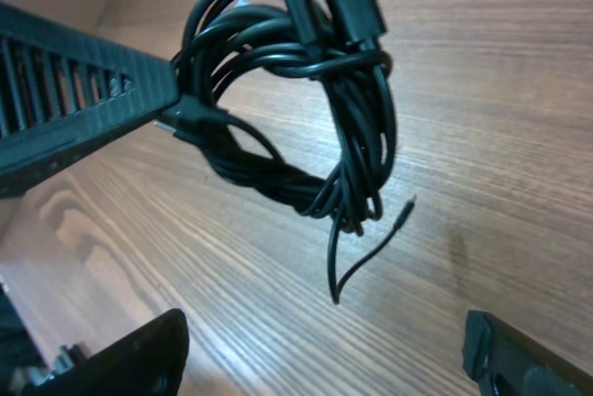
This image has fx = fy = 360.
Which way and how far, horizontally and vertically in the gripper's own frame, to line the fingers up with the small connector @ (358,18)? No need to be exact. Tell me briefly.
Go 0.01 m right and 0.08 m up.
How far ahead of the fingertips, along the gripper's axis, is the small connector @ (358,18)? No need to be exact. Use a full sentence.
Counting only the direction the gripper points, the small connector @ (358,18) is ahead of the jaw tips by 0.05 m.
